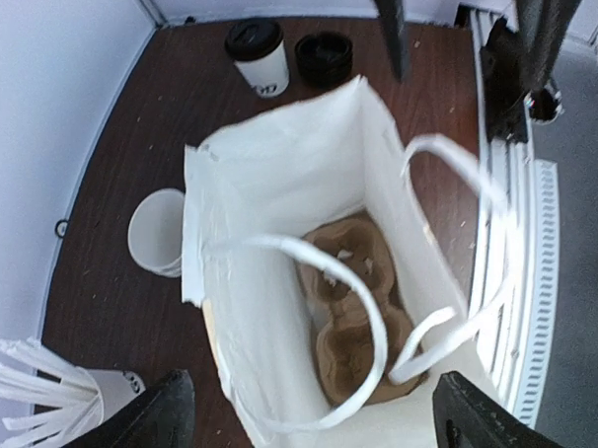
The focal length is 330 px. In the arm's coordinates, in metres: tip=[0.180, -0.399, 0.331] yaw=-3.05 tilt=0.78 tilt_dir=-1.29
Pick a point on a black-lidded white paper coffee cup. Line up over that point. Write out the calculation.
Black-lidded white paper coffee cup: at (255, 42)
Going straight down, the gripper lands at: (360, 348)
Error right in the image ~ -0.117 m
Error up in the image ~ 0.384 m
Image right, in the arm's axes = (cos(yaw), sin(yaw)) = (cos(-3.05), sin(-3.05)) = (-0.996, -0.091)
Image up, in the arm's axes = (-sin(yaw), cos(yaw)) = (0.091, -0.996)
Move = error right * image right + error up * image up = -0.117 * (-0.996, -0.091) + 0.384 * (0.091, -0.996) = (0.151, -0.372) m
New position = tip + move = (0.180, -0.399) + (0.151, -0.372) = (0.331, -0.771) m
Distance to move = sqrt(0.151**2 + (-0.372)**2) = 0.401 m
Lined up to begin with (within 0.02 m)? 0.401 >= 0.02, so no
